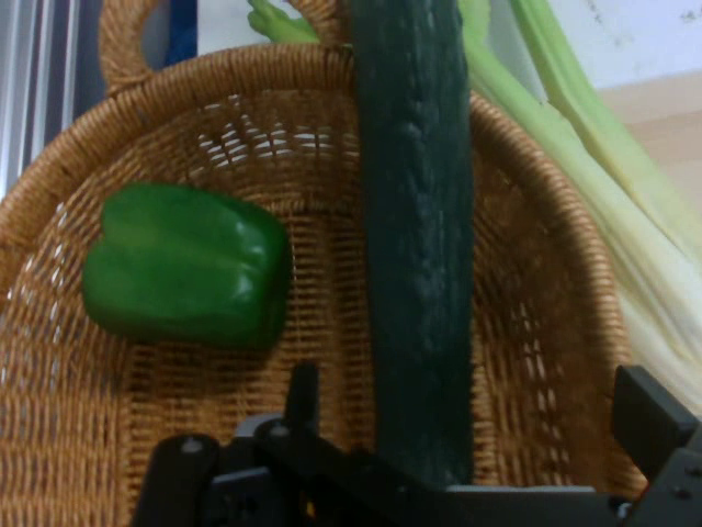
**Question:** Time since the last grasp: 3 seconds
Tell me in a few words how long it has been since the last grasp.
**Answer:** 3 seconds

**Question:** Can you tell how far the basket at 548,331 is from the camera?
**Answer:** 264 mm

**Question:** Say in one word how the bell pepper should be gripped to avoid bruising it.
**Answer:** Gently

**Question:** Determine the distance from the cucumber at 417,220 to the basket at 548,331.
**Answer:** 77 mm

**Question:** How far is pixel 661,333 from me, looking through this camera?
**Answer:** 252 mm

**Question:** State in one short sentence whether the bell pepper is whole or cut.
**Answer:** The bell pepper is whole.

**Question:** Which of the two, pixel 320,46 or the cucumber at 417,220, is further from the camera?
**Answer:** Pixel 320,46

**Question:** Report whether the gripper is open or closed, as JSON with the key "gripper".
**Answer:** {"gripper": "open"}

